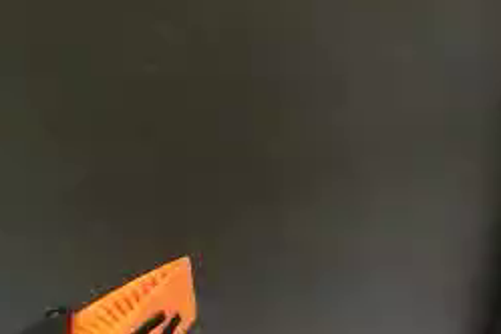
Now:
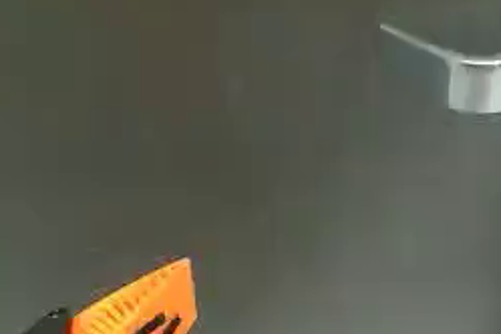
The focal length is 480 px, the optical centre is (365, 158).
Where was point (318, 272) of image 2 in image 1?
[328, 118]
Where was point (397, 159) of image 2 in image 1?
[393, 7]
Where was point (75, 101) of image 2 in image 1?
out of view
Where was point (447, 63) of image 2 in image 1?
out of view
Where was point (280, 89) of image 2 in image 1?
out of view
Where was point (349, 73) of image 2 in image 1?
out of view
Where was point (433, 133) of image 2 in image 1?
out of view
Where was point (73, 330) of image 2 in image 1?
on the gripper
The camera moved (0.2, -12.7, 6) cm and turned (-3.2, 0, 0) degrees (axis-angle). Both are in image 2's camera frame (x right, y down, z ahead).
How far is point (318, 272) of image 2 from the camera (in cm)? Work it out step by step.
Same point in image 1: (328, 118)
Lens distortion: small
Corrected for the turn = (328, 118) rotated by (3.2, 0, 0) degrees = (328, 91)
Shift in y = 91 − 272 = -181 px
Pixels from centre = 91 − 158 = -67 px
Depth = (focal length × move down − pixels from centre × move ahead) ÷ shift = (480 × (-12.7) − (-67) × 6) ÷ (-181) = (-6096 − (-402)) ÷ (-181) = -5694 ÷ (-181) = 31.5 cm
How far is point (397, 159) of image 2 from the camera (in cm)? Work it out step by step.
Same point in image 1: (393, 7)
Lens distortion: small
Corrected for the turn = (393, 7) rotated by (3.2, 0, 0) degrees = (394, -23)
Shift in y = -23 − 159 = -182 px
Pixels from centre = -23 − 158 = -181 px
Depth = (focal length × move down − pixels from centre × move ahead) ÷ shift = (480 × (-12.7) − (-181) × 6) ÷ (-182) = (-6096 − (-1086)) ÷ (-182) = -5010 ÷ (-182) = 27.5 cm
